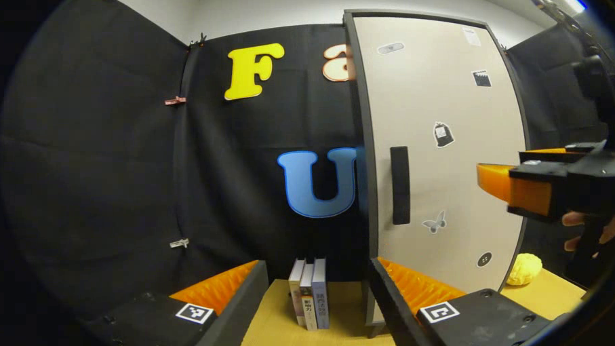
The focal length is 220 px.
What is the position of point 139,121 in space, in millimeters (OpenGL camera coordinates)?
(-647, 208, -622)

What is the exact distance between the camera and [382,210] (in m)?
0.361

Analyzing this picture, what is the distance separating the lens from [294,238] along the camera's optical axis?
83.9cm

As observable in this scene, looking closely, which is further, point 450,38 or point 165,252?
point 165,252

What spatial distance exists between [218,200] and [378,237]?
707mm

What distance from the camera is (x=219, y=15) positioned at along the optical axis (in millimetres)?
866

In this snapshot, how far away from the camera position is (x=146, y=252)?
23.45 inches

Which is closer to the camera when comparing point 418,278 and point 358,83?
point 418,278

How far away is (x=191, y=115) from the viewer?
84.9cm

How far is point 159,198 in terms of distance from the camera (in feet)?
2.384

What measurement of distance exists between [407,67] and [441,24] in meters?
0.202

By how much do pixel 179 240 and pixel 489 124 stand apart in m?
1.143

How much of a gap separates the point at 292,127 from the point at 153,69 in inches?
27.20

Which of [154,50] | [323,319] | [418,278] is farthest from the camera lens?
[154,50]

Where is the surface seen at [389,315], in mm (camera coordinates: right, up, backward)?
(42, -88, -86)

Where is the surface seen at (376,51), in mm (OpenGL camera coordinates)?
(134, 269, -346)

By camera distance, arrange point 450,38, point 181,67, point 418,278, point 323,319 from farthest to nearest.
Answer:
point 181,67 > point 323,319 > point 450,38 > point 418,278

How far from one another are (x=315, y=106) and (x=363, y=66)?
489 millimetres

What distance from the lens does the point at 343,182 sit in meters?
0.811

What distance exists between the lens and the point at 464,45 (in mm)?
305

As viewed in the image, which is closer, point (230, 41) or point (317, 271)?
point (317, 271)

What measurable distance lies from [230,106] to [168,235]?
2.234ft

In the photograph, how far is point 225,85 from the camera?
859 millimetres
